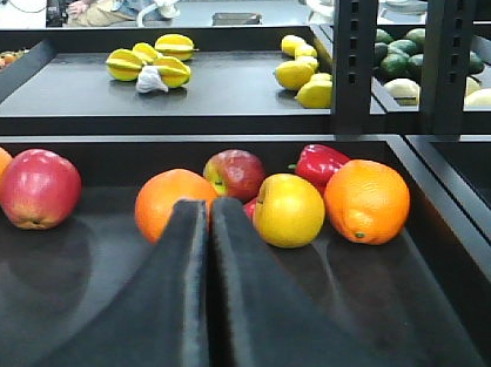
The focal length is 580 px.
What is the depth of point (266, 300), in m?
0.079
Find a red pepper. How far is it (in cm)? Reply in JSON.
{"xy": [320, 161], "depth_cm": 74.4}
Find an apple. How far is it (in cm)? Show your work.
Pixel: (40, 184)
Edges: (20, 228), (57, 154)
Span in the image = sqrt((57 - 20)^2 + (228 - 154)^2) = 83 px
Physical span ≈ 9.5 cm
Depth = focal length * physical span / span in the image = 580 * 9.5 / 83 = 66.4 cm
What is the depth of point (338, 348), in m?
0.068
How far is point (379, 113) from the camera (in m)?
0.890
